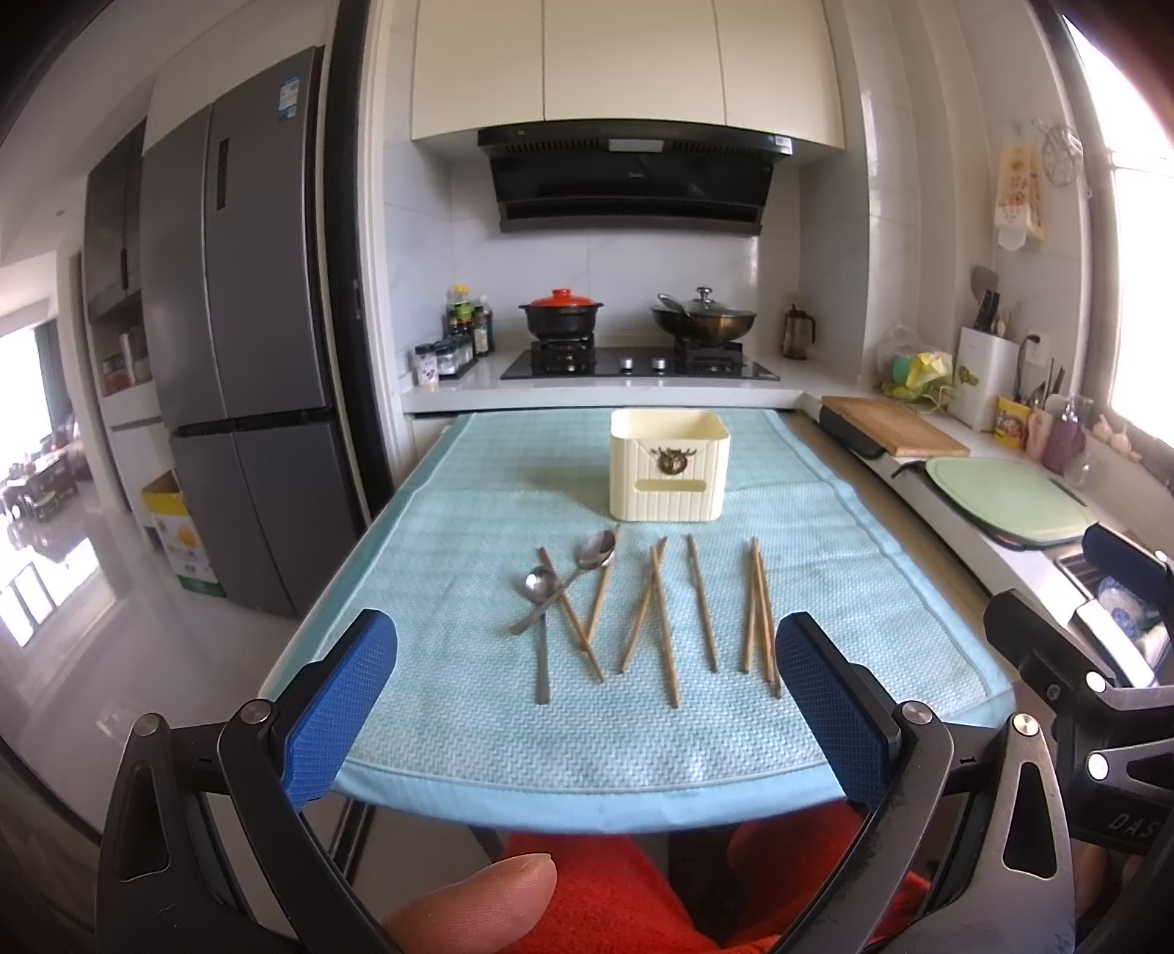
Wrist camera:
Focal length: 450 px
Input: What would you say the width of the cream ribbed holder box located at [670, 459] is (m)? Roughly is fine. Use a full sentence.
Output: Edge to edge, the cream ribbed holder box located at [670, 459] spans 0.16 m.
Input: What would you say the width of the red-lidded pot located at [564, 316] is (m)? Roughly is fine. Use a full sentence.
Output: Edge to edge, the red-lidded pot located at [564, 316] spans 0.20 m.
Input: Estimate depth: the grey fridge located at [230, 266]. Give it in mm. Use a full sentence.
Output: The distance from the camera to the grey fridge located at [230, 266] is 865 mm.
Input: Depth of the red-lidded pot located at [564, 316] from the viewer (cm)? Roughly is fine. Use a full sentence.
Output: The red-lidded pot located at [564, 316] sits 122 cm from the camera.
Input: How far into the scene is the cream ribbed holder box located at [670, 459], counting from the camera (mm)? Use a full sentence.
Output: Looking through the camera, the cream ribbed holder box located at [670, 459] is about 588 mm away.
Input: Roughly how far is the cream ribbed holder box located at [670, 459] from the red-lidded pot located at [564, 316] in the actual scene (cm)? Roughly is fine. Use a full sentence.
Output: The distance from the cream ribbed holder box located at [670, 459] to the red-lidded pot located at [564, 316] is 80 cm.
